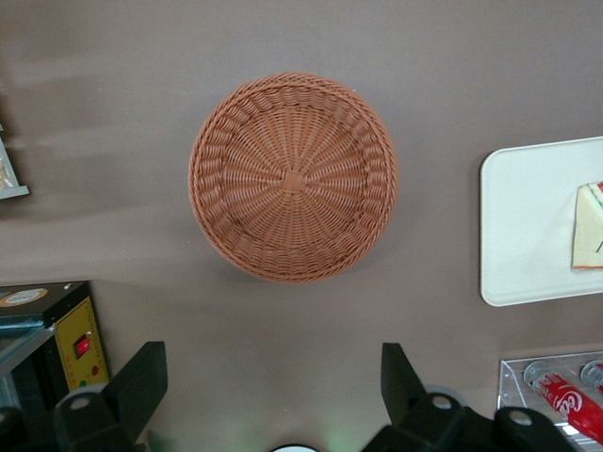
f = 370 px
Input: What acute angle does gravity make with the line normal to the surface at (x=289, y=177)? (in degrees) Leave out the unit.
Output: 1
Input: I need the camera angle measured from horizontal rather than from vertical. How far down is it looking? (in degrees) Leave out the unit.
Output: 76
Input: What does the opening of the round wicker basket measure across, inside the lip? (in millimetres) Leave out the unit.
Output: 274
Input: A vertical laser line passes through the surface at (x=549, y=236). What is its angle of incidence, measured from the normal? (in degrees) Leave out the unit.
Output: 0
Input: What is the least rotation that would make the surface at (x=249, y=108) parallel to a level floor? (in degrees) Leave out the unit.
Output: 60
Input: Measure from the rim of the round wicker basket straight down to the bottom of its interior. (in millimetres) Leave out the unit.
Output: 47
